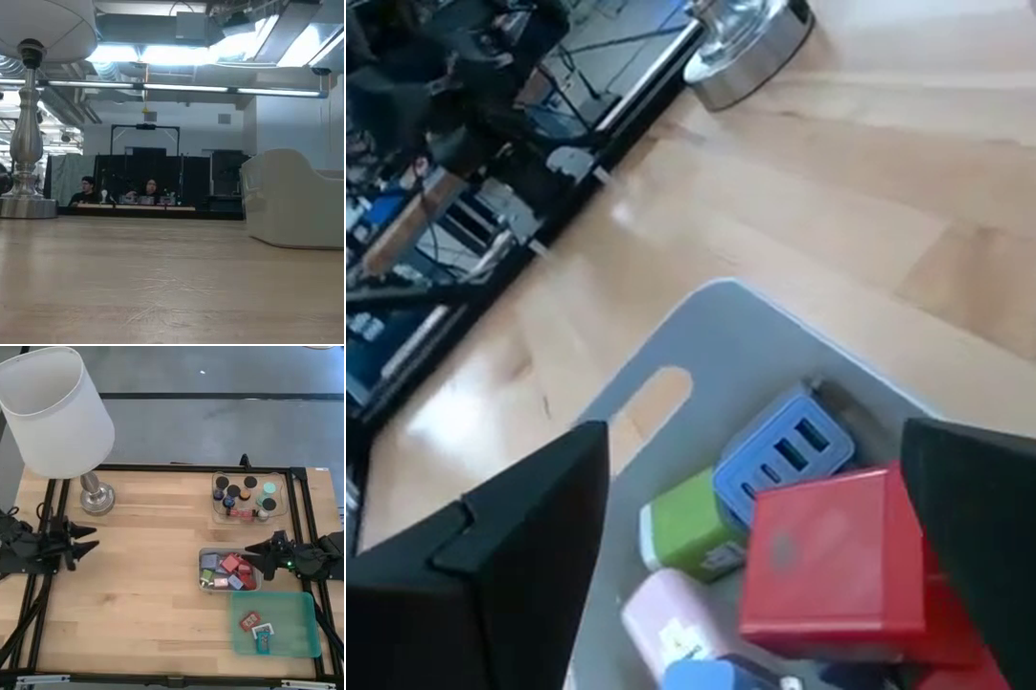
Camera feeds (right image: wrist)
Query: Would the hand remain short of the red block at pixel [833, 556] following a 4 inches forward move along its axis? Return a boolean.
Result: false
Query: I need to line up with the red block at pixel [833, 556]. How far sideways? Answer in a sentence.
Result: For the fingers to line up with the red block at pixel [833, 556], the hand should shift 2.3 centimetres right.
